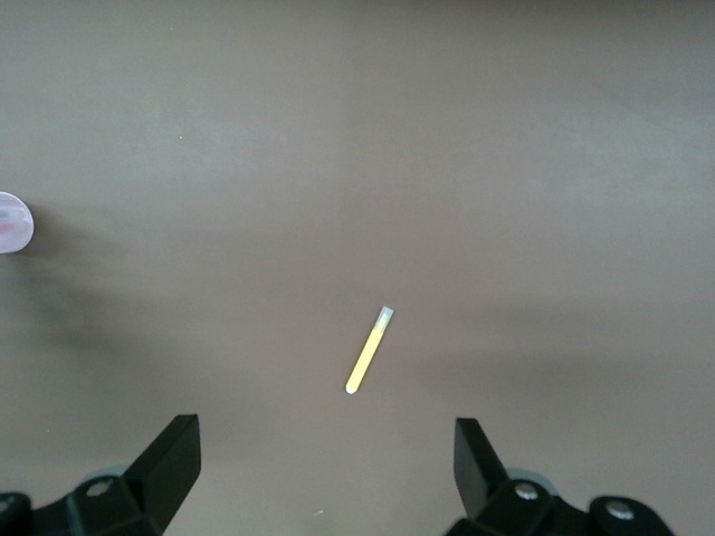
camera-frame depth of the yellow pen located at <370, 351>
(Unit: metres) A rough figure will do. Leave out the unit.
0.59
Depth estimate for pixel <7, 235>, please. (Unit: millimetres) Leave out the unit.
534
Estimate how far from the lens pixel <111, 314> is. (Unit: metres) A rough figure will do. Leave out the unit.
0.59
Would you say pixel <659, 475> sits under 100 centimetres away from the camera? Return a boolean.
True
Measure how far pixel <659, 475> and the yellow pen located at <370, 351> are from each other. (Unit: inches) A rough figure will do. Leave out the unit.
18
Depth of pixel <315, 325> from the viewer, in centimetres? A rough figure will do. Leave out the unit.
59
